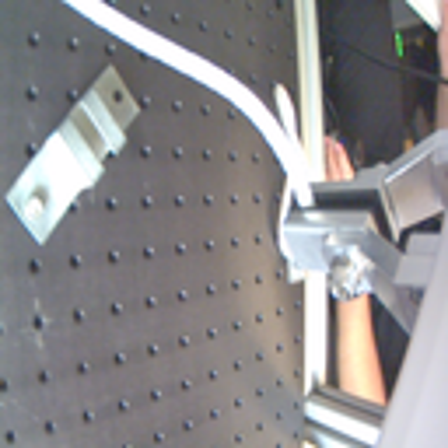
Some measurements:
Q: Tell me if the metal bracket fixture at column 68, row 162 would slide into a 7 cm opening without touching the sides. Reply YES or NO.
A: YES.
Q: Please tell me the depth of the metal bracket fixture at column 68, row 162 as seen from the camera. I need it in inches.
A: Approx. 7.3 in.
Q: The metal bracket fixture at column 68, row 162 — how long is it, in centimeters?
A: Approx. 8.5 cm.
